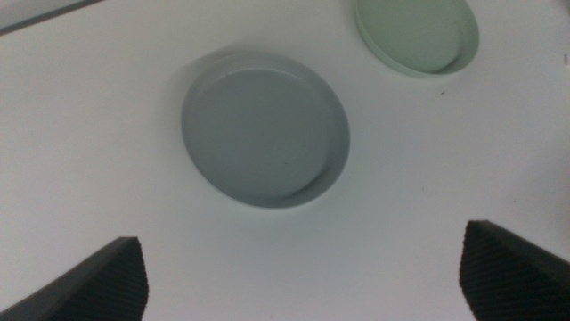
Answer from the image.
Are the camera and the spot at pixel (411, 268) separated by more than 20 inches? no
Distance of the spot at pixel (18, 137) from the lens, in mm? approximately 384 millimetres
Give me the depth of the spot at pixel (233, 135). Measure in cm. approximately 43.6 centimetres
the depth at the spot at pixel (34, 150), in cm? approximately 38.3 centimetres
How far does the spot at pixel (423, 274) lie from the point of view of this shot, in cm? approximately 43.4 centimetres
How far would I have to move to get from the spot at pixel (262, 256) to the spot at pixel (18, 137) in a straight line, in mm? approximately 259 millimetres
